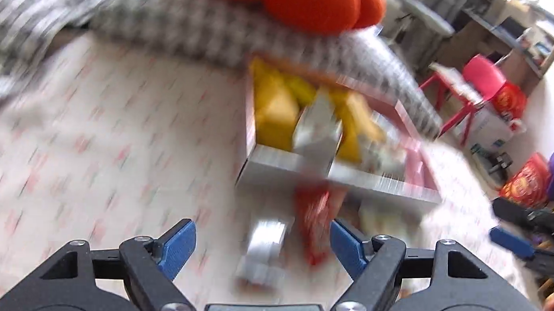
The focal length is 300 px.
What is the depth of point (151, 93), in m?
0.318
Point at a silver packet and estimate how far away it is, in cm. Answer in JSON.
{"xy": [263, 251], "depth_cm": 22.2}
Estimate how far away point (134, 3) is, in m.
0.334
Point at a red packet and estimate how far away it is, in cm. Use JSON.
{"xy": [313, 223], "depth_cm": 24.8}
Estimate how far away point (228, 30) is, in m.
0.379
